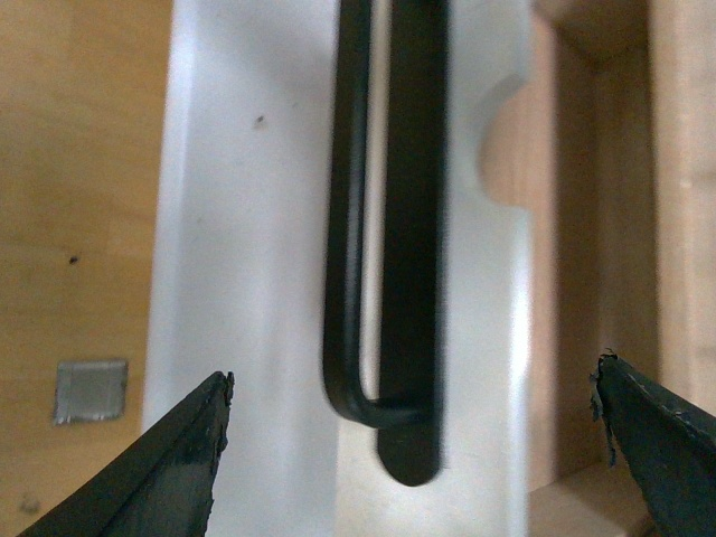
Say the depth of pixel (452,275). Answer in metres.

Roughly 0.128 metres

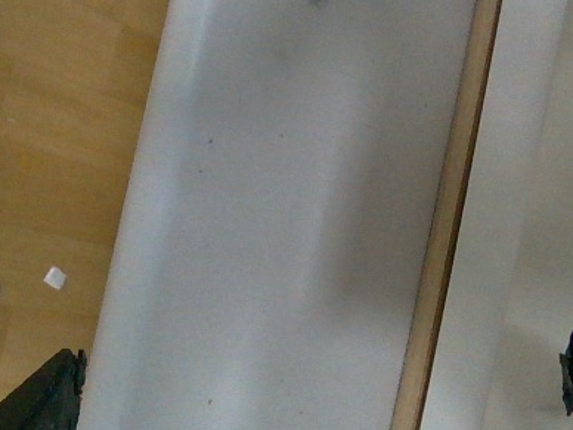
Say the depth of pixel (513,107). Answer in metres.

Roughly 0.275 metres

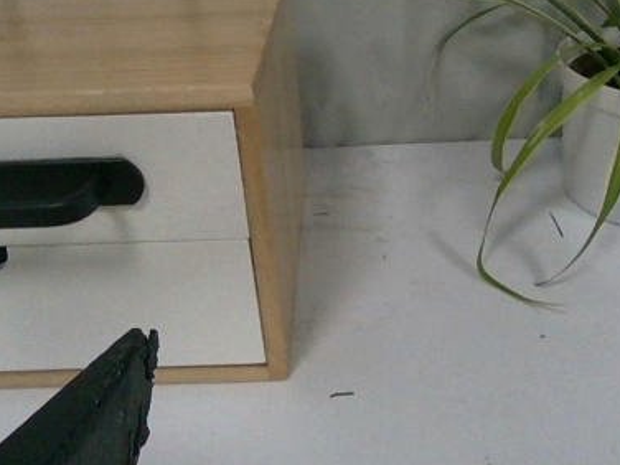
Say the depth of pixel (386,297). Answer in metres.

Roughly 0.493 metres

